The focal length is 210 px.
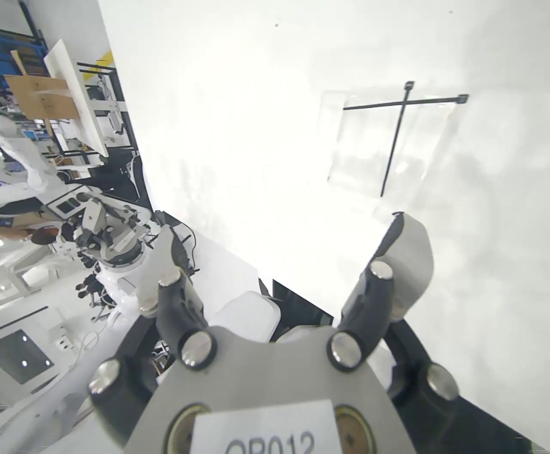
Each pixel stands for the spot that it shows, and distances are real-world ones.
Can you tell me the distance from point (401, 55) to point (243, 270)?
1.92 meters

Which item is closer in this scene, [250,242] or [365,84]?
[365,84]

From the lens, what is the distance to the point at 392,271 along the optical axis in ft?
0.25

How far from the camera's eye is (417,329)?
0.707ft

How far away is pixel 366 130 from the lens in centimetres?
18.5

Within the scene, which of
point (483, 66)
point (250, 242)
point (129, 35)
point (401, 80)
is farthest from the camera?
point (129, 35)

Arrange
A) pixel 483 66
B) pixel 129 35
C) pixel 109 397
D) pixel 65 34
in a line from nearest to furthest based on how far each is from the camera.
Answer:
pixel 109 397, pixel 483 66, pixel 129 35, pixel 65 34

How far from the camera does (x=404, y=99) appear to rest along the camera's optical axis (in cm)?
15.7

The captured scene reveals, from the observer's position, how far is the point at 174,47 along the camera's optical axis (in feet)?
1.06

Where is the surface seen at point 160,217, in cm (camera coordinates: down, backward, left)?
(-0.6, -183.1, 112.4)

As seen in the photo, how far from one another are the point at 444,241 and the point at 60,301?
614.0cm

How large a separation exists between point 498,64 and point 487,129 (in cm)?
4.0

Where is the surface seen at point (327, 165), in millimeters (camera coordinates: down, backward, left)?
(-60, -222, -57)

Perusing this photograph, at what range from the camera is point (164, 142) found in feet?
1.53

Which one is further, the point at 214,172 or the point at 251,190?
the point at 214,172

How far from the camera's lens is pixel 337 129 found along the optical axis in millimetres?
202

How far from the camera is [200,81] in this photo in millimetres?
311

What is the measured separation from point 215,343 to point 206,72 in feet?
1.19

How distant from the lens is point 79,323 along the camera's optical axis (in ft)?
12.86

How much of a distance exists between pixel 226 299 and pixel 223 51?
2625 millimetres

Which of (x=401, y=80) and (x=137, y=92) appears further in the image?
(x=137, y=92)

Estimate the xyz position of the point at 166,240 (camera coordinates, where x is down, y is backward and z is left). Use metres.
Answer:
(0.013, -0.105, 0.061)

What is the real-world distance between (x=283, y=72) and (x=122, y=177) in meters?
2.69
